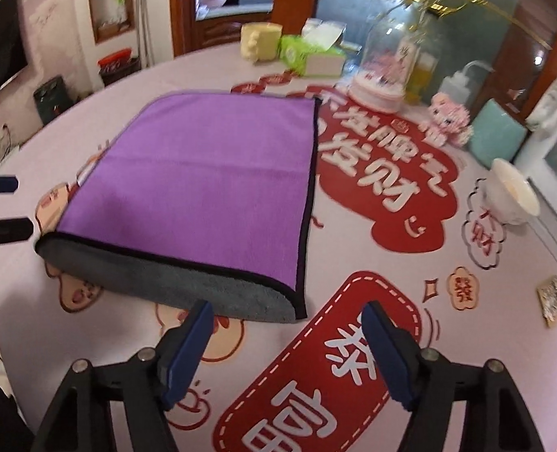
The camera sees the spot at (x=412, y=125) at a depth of 39.4 cm.
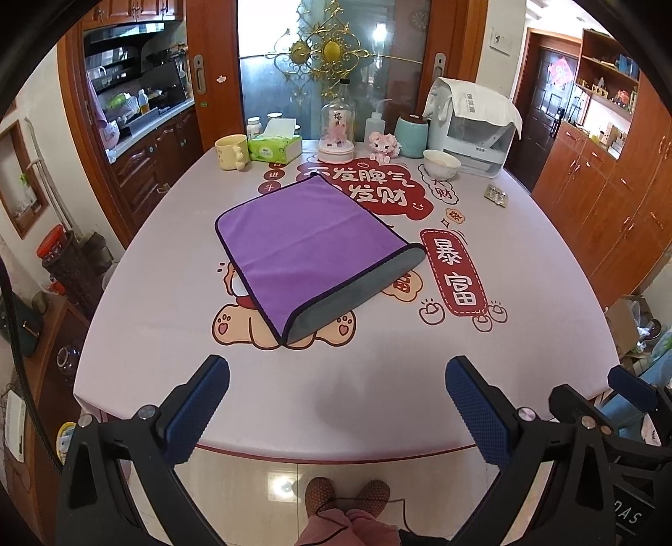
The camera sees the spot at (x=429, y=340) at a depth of 35.5 cm.
